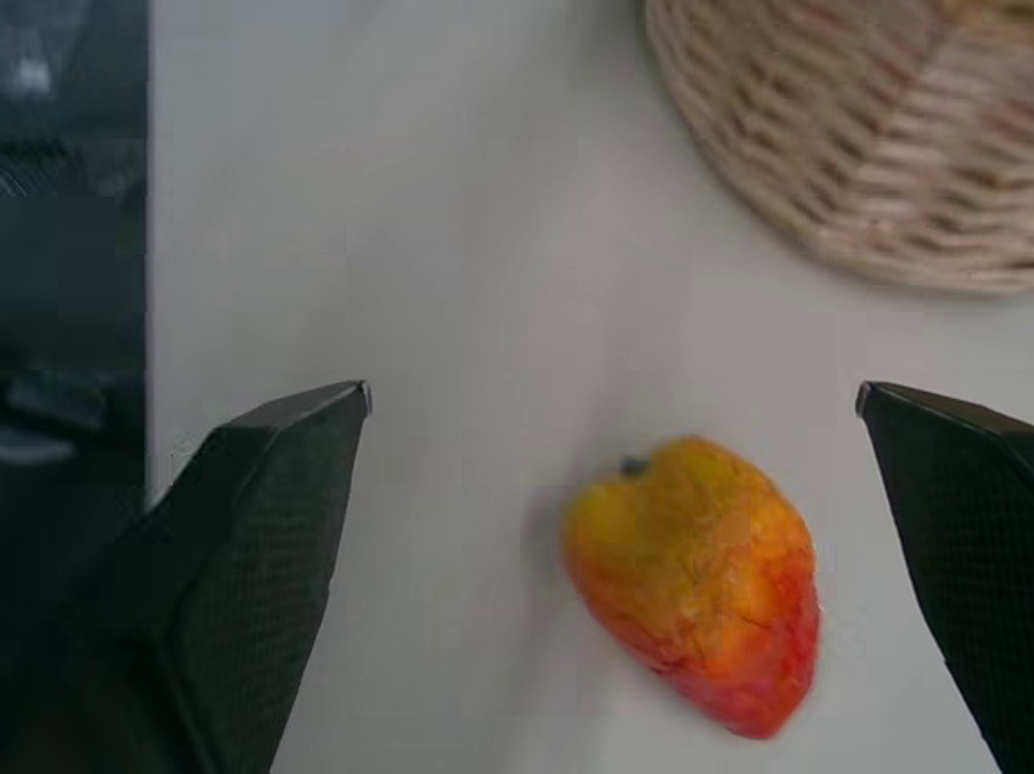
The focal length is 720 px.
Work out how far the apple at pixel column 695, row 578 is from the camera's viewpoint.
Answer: 13.9 cm
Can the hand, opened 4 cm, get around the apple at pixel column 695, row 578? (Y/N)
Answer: N
